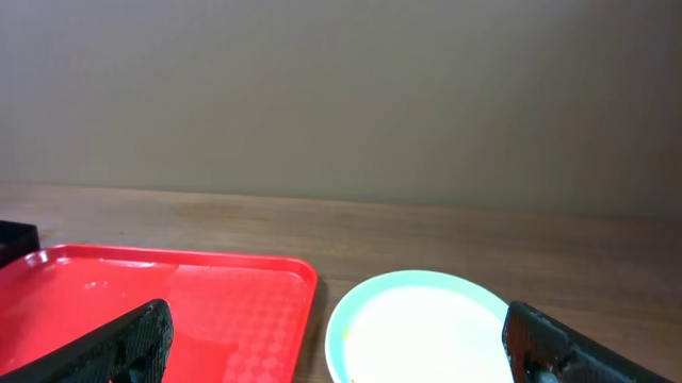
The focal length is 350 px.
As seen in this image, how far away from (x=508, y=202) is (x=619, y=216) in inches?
6.99

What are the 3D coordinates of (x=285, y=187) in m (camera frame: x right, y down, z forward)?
(-0.102, -0.005, 0.670)

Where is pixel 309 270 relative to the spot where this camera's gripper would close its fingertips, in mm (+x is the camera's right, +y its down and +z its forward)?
(-35, 65, 331)

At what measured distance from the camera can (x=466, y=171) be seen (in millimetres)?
605

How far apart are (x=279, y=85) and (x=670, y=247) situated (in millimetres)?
643

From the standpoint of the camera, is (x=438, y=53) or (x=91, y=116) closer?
(x=438, y=53)

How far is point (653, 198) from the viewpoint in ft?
1.888

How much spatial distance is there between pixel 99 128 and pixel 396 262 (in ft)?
2.066

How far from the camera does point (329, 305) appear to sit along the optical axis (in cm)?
39.1

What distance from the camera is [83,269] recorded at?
1.481 feet

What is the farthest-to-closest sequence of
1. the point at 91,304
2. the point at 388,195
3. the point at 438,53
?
the point at 388,195 → the point at 438,53 → the point at 91,304

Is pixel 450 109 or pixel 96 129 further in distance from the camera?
pixel 96 129

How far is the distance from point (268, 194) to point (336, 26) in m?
0.329

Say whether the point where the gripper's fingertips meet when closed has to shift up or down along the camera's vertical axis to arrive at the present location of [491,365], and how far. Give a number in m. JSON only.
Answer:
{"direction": "down", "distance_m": 0.123}

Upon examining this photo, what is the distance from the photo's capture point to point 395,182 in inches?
24.87

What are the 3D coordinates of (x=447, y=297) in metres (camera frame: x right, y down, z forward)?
(0.120, 0.118, 0.378)

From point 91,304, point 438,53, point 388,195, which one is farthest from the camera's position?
point 388,195

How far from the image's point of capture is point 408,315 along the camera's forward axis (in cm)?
36.4

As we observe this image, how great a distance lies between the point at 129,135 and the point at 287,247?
422mm

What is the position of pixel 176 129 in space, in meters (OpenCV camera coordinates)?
(-0.307, -0.116, 0.654)

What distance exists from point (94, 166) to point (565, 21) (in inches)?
34.98

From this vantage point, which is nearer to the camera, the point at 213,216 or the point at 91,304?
the point at 91,304

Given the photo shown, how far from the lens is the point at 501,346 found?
326 mm

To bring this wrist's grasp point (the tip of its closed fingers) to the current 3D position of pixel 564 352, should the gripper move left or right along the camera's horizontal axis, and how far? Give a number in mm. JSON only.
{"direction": "right", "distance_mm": 47}

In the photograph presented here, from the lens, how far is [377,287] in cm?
38.0

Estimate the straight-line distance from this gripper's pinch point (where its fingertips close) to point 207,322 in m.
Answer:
0.321

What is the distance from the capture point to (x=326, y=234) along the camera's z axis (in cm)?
53.9
